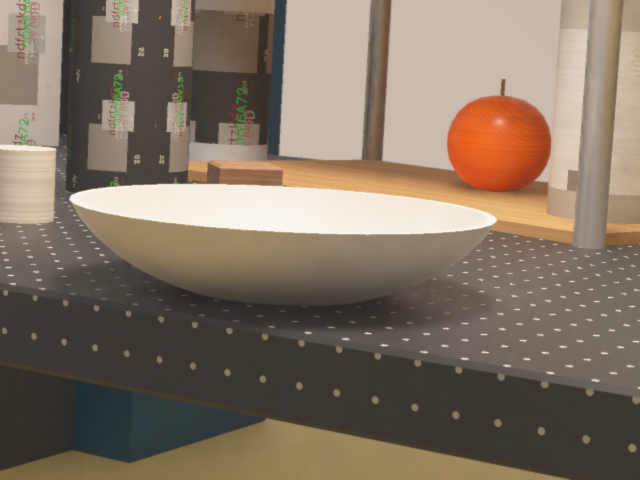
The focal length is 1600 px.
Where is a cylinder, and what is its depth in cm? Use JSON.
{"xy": [27, 184], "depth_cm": 75.2}
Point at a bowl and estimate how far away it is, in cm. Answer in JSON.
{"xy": [278, 253], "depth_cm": 52.2}
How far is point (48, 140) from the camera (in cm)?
123.6
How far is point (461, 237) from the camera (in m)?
0.550
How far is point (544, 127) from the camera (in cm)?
96.8
